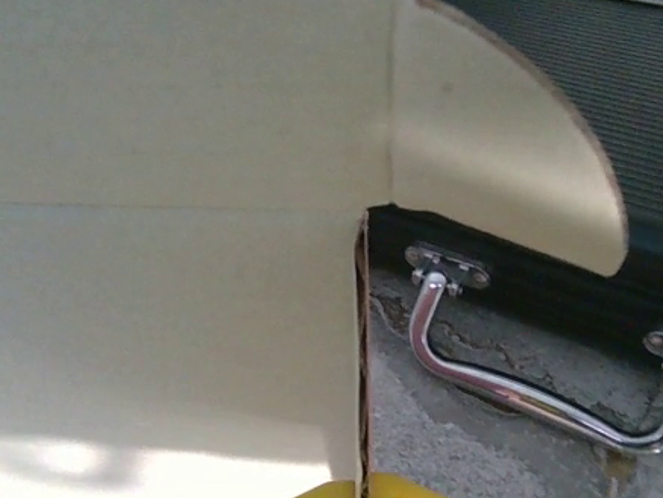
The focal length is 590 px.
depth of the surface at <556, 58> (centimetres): 28
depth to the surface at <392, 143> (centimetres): 6
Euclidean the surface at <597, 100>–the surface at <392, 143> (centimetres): 22
